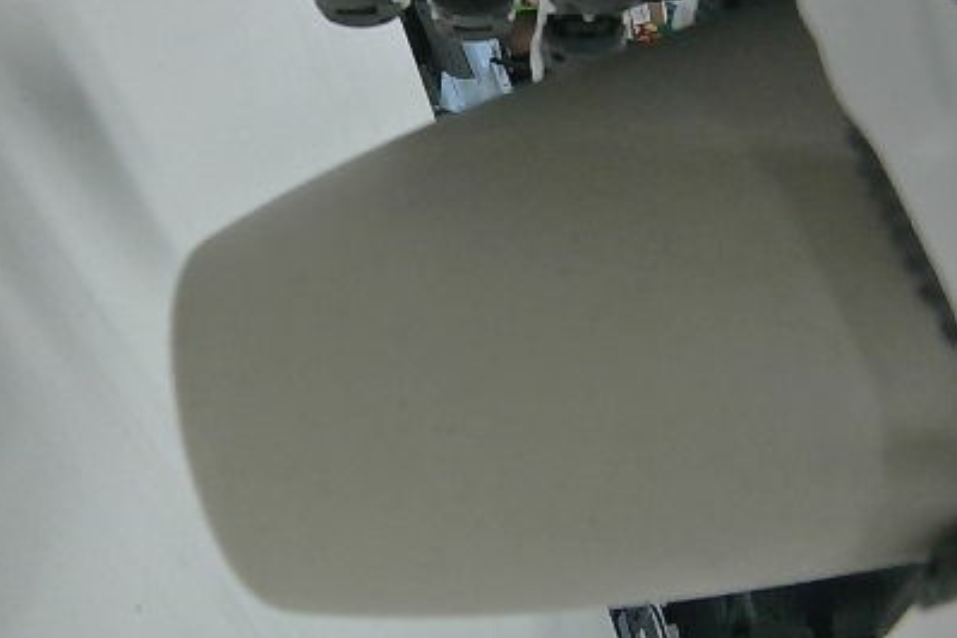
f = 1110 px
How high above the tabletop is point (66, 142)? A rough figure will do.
0 centimetres
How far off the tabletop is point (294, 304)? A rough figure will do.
11 centimetres
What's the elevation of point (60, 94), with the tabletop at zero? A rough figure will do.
0 centimetres
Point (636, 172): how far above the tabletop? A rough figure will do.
16 centimetres
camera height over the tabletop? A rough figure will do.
16 centimetres
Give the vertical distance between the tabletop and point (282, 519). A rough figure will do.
11 centimetres
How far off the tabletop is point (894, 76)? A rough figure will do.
18 centimetres
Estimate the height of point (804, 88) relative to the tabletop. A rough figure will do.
17 centimetres
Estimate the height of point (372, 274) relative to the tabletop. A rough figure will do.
12 centimetres
